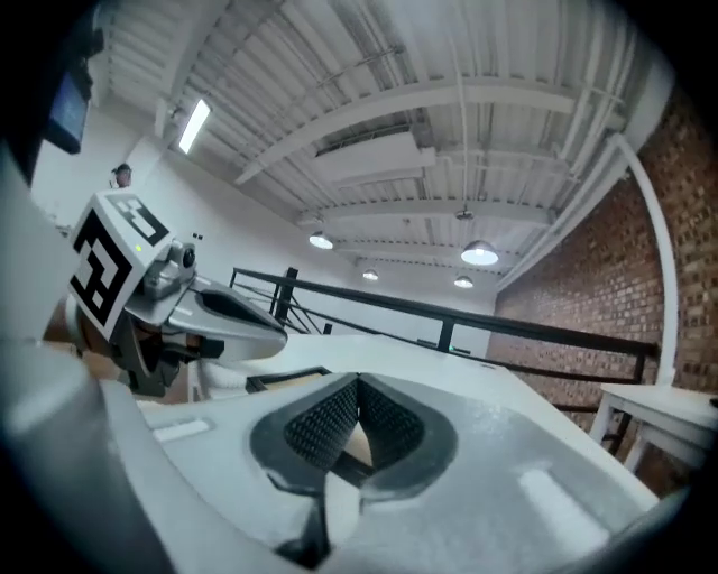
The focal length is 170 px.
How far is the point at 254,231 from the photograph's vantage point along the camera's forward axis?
336.2cm

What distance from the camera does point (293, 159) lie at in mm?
2412

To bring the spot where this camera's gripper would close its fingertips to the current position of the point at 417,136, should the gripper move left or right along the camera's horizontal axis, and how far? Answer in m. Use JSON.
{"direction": "right", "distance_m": 0.661}

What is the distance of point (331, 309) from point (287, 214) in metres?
3.086

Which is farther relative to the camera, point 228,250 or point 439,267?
point 439,267

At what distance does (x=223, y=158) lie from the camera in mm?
2351

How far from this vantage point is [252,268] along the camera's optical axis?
136.69 inches

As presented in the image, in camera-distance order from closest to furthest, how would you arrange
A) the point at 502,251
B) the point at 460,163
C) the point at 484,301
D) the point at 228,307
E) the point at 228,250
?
the point at 228,307
the point at 460,163
the point at 228,250
the point at 502,251
the point at 484,301

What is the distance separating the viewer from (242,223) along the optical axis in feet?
10.259

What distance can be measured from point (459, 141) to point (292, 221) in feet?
12.928

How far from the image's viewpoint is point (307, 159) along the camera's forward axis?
2.391 meters

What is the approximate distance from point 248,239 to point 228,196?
1020 millimetres

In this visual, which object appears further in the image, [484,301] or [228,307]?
[484,301]

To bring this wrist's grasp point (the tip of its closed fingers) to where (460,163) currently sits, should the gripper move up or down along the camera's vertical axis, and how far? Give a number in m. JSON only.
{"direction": "up", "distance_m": 1.544}

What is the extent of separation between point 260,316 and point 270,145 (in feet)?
11.001

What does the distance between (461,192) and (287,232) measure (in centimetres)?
394.3

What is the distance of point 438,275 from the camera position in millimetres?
5382

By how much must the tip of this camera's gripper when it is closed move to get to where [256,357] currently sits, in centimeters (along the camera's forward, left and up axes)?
(1.9, 8.2, -0.7)

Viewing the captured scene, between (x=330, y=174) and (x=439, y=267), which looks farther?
(x=439, y=267)

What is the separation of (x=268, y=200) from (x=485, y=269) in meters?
6.484

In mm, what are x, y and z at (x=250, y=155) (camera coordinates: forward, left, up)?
(2317, 2023, 2432)

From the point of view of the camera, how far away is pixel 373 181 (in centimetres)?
219.7

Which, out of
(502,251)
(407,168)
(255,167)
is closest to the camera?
(407,168)

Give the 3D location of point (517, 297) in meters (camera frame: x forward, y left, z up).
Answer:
(3.110, -3.652, -0.242)

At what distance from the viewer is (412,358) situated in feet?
1.600

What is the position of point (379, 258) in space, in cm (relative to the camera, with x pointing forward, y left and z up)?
(611.6, -69.4, 105.8)

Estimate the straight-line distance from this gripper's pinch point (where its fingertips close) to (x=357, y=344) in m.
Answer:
0.420
